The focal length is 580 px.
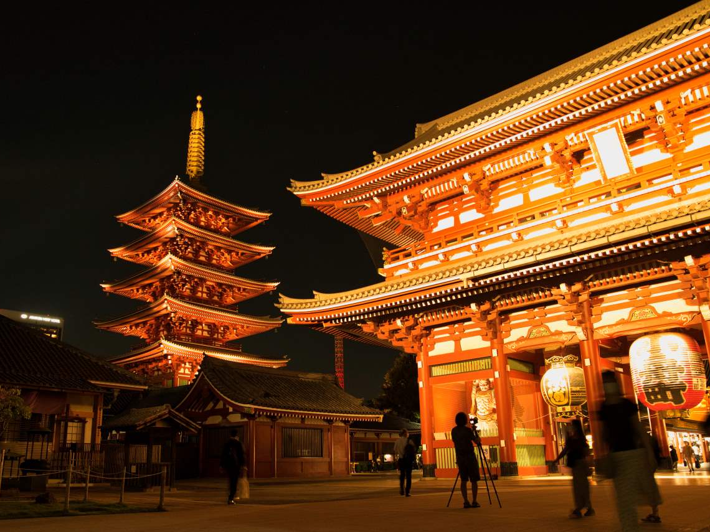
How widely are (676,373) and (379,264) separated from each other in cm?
1754

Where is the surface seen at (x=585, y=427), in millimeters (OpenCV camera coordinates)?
(7870, 5539, 20071)

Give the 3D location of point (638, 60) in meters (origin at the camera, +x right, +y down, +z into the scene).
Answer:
(7.02, -5.10, 14.53)

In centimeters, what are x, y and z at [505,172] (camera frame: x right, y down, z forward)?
(479, -298, 1865)

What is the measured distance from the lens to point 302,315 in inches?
813

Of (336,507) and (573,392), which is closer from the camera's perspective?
(336,507)

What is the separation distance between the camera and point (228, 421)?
2535 centimetres

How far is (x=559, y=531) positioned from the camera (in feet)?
22.3

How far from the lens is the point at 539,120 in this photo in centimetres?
1667

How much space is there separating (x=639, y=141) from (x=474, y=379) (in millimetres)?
8512

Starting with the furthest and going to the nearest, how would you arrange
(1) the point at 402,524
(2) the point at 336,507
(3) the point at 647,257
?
(3) the point at 647,257
(2) the point at 336,507
(1) the point at 402,524

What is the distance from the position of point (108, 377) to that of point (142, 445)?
11.3 feet

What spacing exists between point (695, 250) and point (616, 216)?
85.6 inches

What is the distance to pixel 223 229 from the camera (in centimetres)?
4976

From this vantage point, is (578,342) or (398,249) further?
(398,249)

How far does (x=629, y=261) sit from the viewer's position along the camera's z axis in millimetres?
14842

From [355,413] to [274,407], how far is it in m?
5.35

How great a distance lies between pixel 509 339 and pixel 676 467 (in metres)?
10.6

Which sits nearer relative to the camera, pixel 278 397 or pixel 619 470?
pixel 619 470

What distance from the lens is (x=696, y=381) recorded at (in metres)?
13.5

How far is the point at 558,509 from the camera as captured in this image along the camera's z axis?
9066 mm

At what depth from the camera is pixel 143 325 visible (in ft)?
152

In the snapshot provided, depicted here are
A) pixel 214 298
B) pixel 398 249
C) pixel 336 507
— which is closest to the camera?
pixel 336 507
